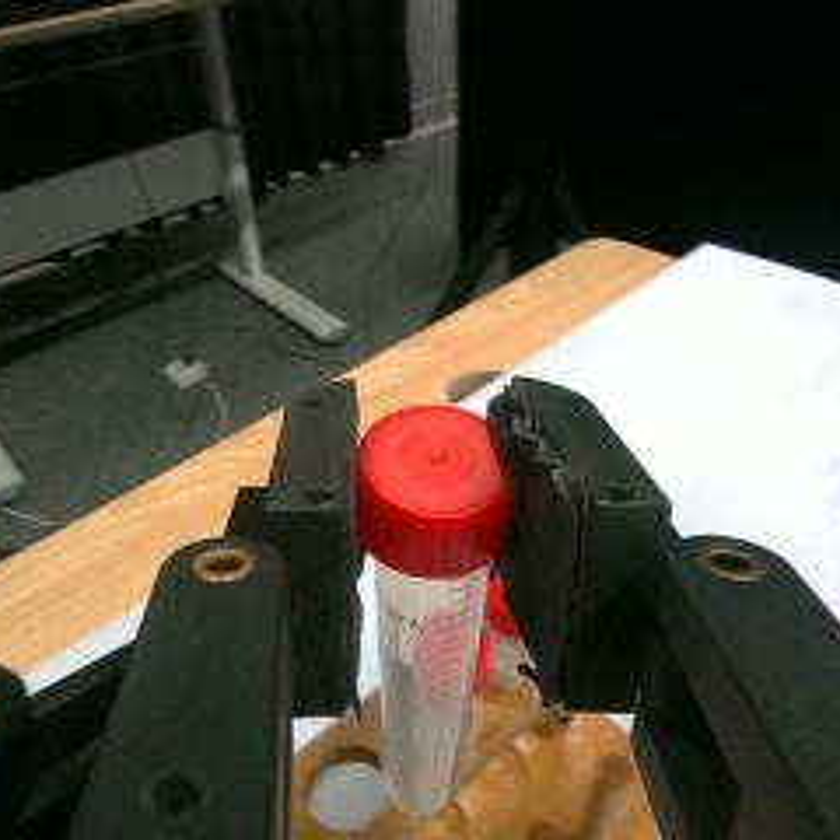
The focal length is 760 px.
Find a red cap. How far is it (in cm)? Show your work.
Position in the image: (435, 502)
Opposite edges: (435, 407), (435, 575)
Span in the image = 575 - 407 = 168 px
Actual span ~ 2.0 cm
Depth = focal length * actual span / span in the image = 760 * 2.0 / 168 = 9.0 cm
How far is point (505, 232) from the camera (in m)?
1.571
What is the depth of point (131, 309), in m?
1.890
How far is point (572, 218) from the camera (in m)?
1.538
